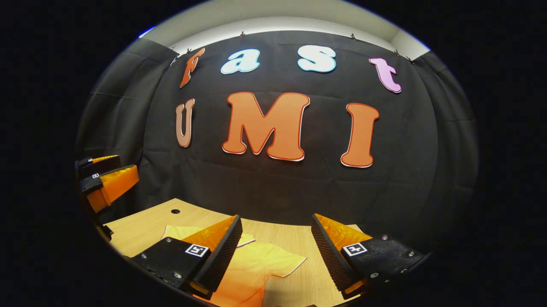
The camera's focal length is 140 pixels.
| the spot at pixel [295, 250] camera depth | 391 mm |
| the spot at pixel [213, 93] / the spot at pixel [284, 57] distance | 402 mm |
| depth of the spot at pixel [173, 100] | 611 mm |
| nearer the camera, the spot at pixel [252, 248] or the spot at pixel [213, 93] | the spot at pixel [252, 248] |
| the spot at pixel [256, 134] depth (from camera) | 547 mm |
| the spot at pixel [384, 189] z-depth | 480 mm |
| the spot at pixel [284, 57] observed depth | 487 mm |
